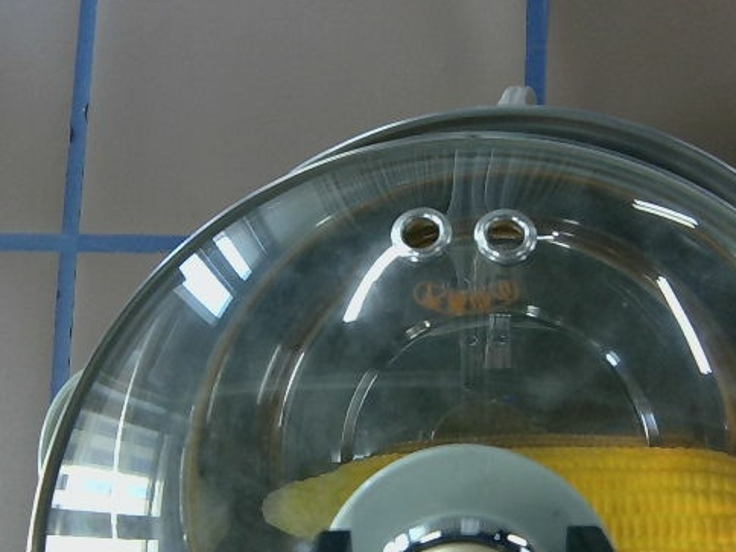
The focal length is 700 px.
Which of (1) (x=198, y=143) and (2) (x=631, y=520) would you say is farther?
(1) (x=198, y=143)

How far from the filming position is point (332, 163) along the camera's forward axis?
0.212 metres

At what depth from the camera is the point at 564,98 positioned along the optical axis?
0.347 metres

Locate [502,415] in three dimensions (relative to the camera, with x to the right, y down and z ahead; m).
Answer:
(0.043, 0.045, 0.221)

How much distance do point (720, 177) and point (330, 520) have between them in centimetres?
16.0

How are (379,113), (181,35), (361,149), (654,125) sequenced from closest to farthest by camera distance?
(361,149)
(654,125)
(379,113)
(181,35)

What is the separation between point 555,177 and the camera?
8.19 inches

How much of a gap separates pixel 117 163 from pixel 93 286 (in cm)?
6.7

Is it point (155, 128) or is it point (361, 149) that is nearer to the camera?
point (361, 149)

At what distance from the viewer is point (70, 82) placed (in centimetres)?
39.9

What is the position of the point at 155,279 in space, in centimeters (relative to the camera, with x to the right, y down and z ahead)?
(-6.3, 0.1, 21.5)

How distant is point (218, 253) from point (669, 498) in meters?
0.158

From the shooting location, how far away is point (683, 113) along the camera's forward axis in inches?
13.19

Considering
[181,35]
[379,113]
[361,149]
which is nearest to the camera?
[361,149]

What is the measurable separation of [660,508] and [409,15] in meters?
0.268

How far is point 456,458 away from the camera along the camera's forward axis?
160 mm

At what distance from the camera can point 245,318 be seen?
22.3cm

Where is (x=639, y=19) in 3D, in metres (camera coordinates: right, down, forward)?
(0.134, -0.127, 0.345)

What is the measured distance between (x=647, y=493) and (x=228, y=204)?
0.250m

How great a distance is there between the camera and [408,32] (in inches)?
14.41

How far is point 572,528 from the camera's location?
0.480 feet

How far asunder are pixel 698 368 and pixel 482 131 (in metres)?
0.099

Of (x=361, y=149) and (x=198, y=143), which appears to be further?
(x=198, y=143)
